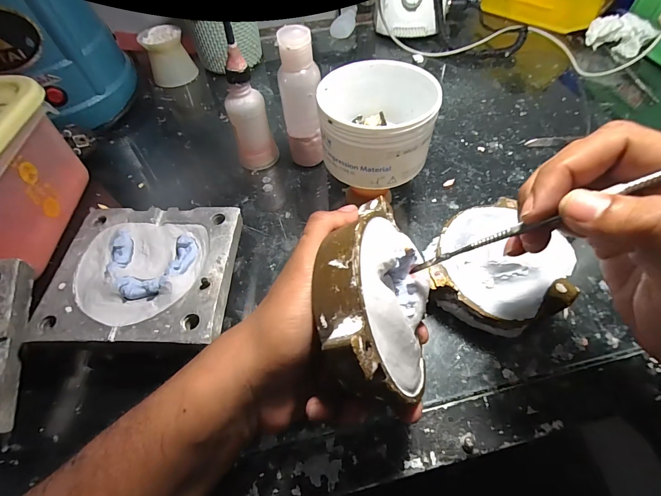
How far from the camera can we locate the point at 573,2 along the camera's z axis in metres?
0.46

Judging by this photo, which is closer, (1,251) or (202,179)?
(1,251)

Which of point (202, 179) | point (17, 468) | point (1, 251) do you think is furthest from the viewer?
point (202, 179)

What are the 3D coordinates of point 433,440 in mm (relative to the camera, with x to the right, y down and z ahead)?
(67, 124, 212)

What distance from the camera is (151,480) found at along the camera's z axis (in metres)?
0.14

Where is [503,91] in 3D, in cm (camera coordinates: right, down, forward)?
(22.3, -20.2, 42.4)

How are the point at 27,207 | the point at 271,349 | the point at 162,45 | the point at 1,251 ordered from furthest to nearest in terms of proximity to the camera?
the point at 162,45
the point at 27,207
the point at 1,251
the point at 271,349

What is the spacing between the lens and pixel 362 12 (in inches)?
21.80

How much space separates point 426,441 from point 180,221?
240mm

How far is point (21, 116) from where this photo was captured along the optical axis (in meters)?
0.26

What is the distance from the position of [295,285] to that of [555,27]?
0.60 m

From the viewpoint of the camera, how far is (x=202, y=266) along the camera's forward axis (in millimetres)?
244

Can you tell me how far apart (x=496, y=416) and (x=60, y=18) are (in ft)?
1.75

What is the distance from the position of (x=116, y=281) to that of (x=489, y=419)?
0.27m

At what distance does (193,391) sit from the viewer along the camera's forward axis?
0.488 ft

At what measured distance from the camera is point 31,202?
269mm

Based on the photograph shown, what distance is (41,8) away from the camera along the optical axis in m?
0.32

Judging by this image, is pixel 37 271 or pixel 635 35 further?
pixel 635 35

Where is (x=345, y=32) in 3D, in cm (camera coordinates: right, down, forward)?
(2.3, -33.1, 50.6)

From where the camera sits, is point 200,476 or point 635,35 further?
point 635,35

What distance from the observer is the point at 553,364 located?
0.24m

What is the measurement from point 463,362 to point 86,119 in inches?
17.49

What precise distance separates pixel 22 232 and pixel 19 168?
0.167ft
